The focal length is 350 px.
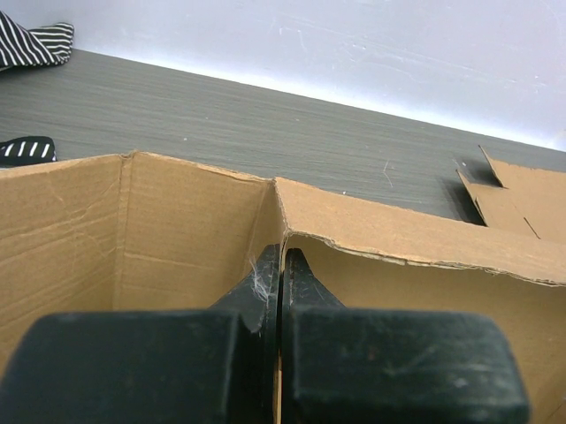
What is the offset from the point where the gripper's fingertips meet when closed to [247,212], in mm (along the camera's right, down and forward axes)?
(-17, -18, 30)

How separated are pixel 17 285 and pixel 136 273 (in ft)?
0.195

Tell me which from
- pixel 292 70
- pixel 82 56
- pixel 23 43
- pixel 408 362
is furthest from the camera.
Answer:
pixel 292 70

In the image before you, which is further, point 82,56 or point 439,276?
point 82,56

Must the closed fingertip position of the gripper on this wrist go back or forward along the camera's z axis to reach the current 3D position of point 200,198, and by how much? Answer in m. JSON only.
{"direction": "forward", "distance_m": 0.025}

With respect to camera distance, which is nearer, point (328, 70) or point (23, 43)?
point (23, 43)

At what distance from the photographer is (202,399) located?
3.1 cm

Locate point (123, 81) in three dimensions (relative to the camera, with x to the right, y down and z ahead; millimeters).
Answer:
(-210, -173, 450)

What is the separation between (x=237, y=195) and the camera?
17.4 centimetres

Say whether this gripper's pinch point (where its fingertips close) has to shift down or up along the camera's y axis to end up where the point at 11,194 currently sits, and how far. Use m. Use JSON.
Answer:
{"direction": "up", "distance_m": 0.024}

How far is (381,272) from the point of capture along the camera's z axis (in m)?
0.182

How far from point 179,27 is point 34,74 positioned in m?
0.196

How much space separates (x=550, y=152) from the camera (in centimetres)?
69.5

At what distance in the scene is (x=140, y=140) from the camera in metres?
0.388

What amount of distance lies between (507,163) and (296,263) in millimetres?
630

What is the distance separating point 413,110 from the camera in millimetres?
621

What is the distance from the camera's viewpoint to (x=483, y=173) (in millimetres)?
559

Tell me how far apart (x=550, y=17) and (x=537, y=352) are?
22.01 inches

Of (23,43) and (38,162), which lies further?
(23,43)

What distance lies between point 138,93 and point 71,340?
0.473 m

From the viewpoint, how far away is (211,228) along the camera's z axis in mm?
183

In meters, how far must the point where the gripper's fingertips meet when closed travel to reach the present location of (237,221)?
0.041

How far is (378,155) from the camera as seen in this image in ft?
1.653

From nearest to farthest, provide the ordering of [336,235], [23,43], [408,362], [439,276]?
1. [408,362]
2. [336,235]
3. [439,276]
4. [23,43]

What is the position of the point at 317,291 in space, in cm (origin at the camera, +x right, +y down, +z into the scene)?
(0.9, 2.1, 9.5)

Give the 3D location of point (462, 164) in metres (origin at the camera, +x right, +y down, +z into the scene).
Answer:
(0.289, -0.079, 0.558)

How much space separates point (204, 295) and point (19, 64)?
0.379 meters
